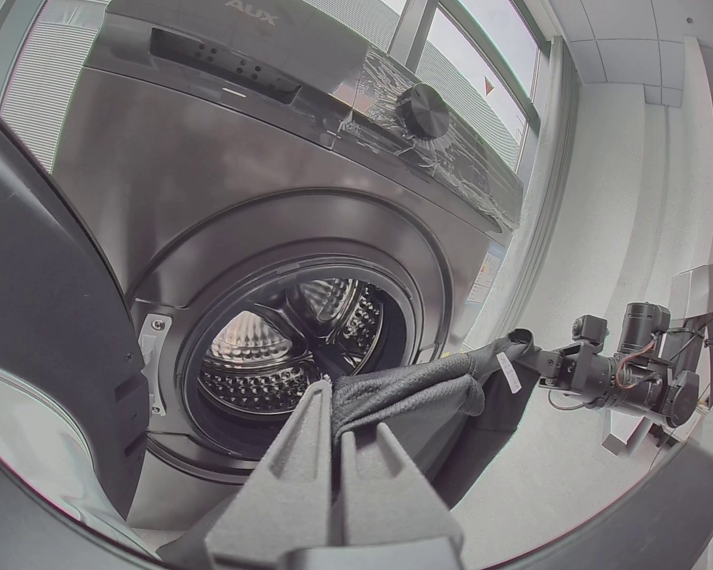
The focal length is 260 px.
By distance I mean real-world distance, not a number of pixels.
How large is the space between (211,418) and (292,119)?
356 millimetres

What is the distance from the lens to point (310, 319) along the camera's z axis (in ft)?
2.098

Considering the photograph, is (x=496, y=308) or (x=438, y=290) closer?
(x=438, y=290)

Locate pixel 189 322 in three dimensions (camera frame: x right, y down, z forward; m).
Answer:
(-0.150, 0.038, 0.203)

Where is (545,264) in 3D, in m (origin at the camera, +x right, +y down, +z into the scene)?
(1.708, -0.134, 2.021)

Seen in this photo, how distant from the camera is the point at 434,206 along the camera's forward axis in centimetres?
28.8

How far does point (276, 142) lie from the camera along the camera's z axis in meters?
0.174

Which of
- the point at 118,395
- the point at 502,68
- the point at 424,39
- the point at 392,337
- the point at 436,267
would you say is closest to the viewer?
the point at 118,395

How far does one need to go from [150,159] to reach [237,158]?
67mm

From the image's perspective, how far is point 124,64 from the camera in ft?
0.296

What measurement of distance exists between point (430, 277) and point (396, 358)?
0.138 m

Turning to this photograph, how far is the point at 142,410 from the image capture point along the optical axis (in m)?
0.161

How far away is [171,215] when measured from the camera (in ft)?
0.518

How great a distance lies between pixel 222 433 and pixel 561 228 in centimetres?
266.3

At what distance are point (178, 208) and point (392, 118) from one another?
0.671ft

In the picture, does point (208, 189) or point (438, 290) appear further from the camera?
point (438, 290)

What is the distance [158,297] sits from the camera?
0.594 ft

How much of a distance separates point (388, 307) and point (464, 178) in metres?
0.204

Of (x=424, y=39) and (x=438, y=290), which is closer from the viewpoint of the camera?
(x=438, y=290)

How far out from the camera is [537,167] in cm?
163.2

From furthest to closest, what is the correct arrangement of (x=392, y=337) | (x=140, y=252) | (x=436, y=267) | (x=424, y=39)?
(x=424, y=39), (x=392, y=337), (x=436, y=267), (x=140, y=252)

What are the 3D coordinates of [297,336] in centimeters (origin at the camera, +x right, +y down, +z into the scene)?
(-14.8, 13.2, 63.4)

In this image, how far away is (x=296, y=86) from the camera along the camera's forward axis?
0.156 meters
